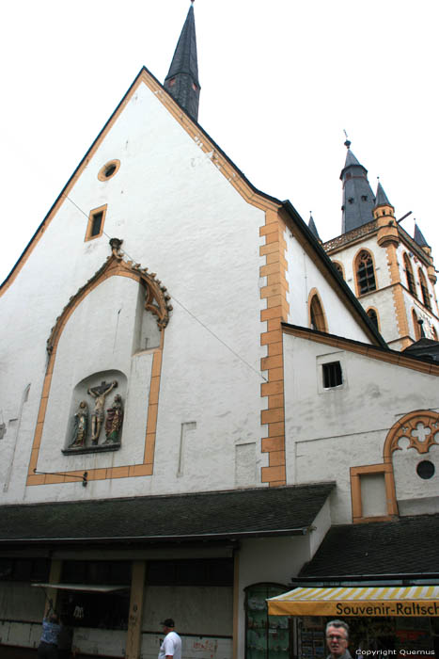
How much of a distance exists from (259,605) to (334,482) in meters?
2.45

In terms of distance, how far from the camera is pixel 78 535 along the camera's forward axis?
10633mm

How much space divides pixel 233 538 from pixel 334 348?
14.3 ft

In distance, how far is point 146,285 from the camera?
605 inches

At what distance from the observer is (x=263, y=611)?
9.38 meters

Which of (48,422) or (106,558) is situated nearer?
(106,558)

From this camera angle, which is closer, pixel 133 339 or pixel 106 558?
pixel 106 558

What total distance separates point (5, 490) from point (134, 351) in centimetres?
499

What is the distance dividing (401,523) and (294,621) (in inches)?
92.0

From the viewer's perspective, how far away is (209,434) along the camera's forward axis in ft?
39.8

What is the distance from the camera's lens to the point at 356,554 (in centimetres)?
872

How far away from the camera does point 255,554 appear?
984cm

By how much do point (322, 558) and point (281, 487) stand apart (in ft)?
6.28

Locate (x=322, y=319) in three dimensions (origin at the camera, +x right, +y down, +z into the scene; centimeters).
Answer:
(286, -27, 1579)

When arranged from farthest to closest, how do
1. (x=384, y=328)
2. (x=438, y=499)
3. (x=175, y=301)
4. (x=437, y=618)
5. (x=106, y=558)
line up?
(x=384, y=328), (x=175, y=301), (x=106, y=558), (x=438, y=499), (x=437, y=618)

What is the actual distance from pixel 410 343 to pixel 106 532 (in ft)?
101

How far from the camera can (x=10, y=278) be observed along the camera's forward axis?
62.0 ft

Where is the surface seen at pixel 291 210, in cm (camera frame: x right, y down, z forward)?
(179, -294, 1410)

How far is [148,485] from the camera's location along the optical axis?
1243 centimetres

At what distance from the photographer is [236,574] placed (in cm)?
992

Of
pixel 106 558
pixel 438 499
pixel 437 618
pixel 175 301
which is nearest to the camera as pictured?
pixel 437 618

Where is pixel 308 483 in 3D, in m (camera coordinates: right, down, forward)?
(1.65, 2.84, 10.55)

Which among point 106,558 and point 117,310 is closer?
point 106,558
